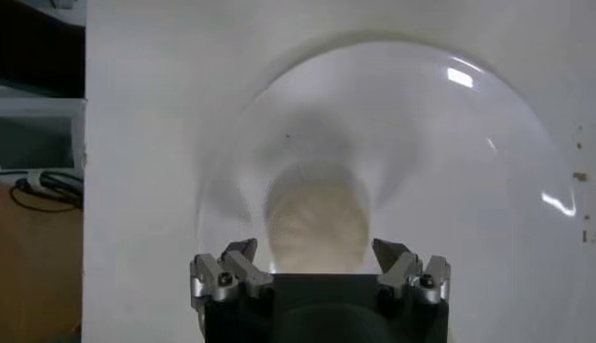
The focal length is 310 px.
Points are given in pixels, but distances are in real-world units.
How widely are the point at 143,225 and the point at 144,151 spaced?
6.1 centimetres

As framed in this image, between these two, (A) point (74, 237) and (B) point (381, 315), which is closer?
(B) point (381, 315)

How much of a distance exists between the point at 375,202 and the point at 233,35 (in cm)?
19.0

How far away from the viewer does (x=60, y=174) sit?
73.1 centimetres

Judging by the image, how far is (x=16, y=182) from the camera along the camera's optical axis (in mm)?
733

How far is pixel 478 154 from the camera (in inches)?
10.68

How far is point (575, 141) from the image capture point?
288 millimetres

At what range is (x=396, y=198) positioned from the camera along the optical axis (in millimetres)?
267

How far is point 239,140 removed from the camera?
239 millimetres

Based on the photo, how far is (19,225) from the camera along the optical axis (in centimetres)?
90.5

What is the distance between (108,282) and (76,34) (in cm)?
70.1

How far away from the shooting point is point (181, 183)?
0.254 m

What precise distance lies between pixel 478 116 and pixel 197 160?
245mm

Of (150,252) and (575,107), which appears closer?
(150,252)

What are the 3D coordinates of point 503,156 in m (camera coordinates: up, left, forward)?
(0.015, -0.180, 0.270)

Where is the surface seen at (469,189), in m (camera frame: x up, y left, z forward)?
(-0.015, -0.151, 0.272)

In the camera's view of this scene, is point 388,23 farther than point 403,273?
Yes

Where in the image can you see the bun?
[316, 225]
